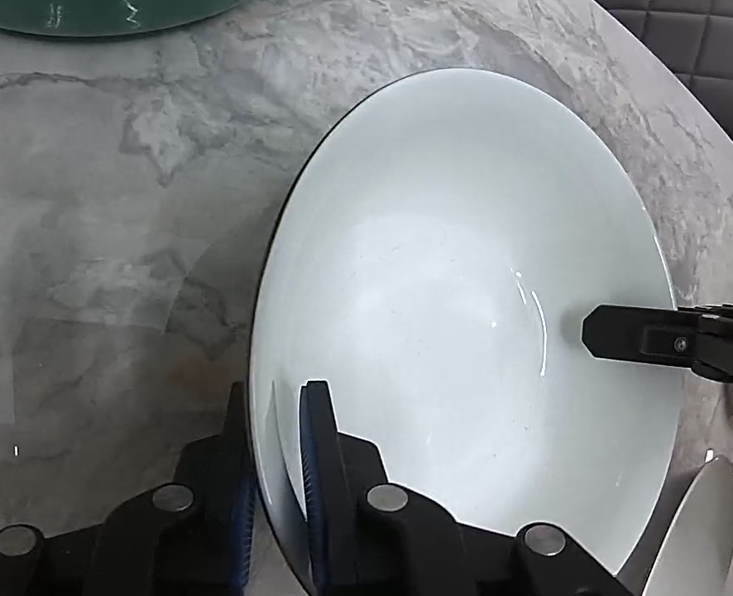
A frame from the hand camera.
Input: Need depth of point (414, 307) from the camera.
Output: Roughly 16.8 centimetres
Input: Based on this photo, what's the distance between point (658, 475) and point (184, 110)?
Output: Roughly 22.7 centimetres
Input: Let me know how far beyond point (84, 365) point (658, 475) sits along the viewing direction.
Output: Roughly 3.4 centimetres
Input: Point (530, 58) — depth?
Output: Roughly 27.1 centimetres
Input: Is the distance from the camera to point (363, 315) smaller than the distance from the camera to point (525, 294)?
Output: Yes
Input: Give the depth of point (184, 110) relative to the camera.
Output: Roughly 16.3 centimetres
